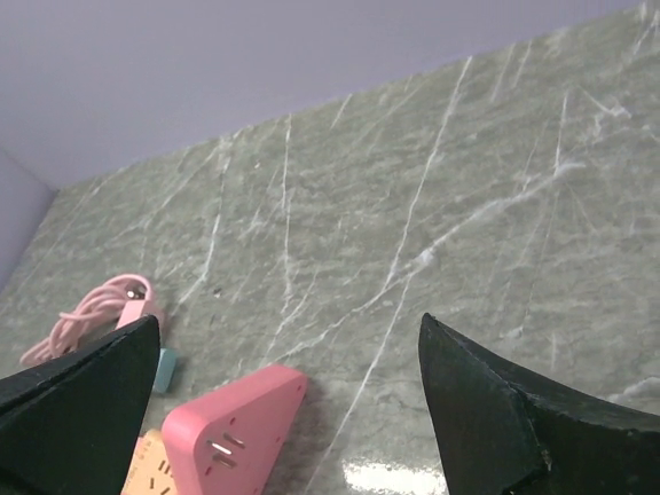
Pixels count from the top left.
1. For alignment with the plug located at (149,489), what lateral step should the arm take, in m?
It's 0.110 meters to the left.
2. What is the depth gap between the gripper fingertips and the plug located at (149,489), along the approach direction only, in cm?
Something like 0.8 centimeters.
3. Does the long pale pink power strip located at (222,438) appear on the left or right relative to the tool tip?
Left, I think.
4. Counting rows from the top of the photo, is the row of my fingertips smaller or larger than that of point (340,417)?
The row number is smaller for the fingertips.
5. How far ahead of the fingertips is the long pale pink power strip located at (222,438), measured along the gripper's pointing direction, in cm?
Something like 2.4 centimeters.
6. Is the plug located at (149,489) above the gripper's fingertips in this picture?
No.
